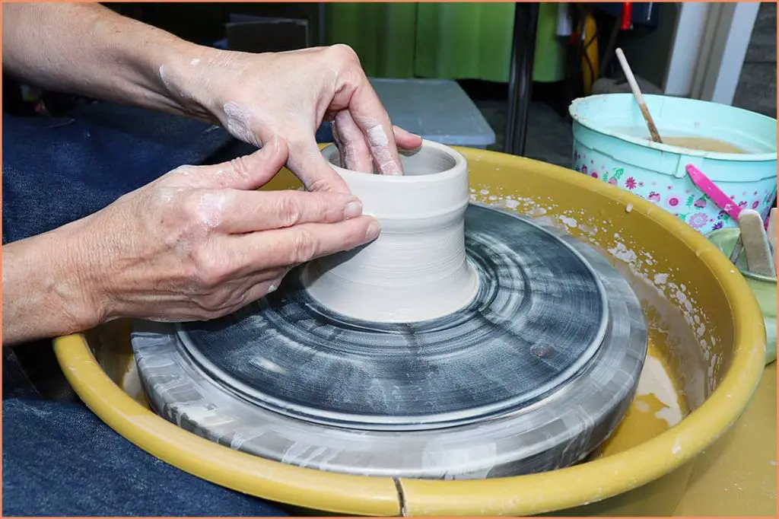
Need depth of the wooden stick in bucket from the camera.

85.2 cm

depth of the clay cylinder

57.5 cm

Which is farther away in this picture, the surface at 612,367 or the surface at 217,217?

the surface at 612,367

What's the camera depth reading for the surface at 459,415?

50.8 cm

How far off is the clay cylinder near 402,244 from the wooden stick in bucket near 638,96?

40.0 cm

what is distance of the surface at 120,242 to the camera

51.4 cm

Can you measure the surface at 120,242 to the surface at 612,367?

33.0 cm

